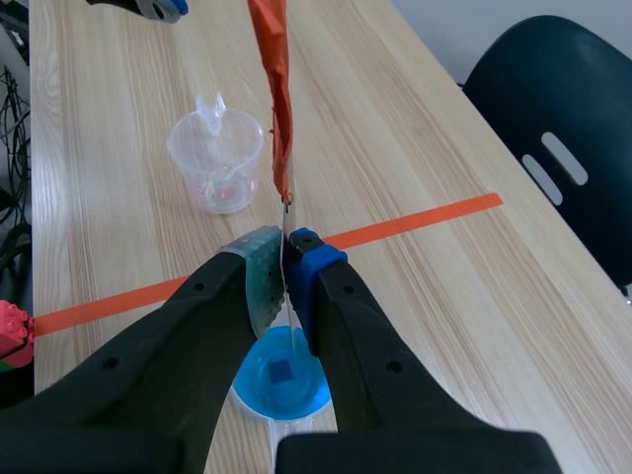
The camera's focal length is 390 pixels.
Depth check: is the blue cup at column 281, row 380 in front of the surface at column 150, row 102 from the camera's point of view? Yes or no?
yes
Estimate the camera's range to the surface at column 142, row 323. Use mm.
~75 mm
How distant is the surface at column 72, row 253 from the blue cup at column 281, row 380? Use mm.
~259 mm
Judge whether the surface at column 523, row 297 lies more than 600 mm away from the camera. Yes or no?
no
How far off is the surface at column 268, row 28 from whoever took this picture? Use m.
~0.090 m
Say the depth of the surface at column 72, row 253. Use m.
~0.403 m
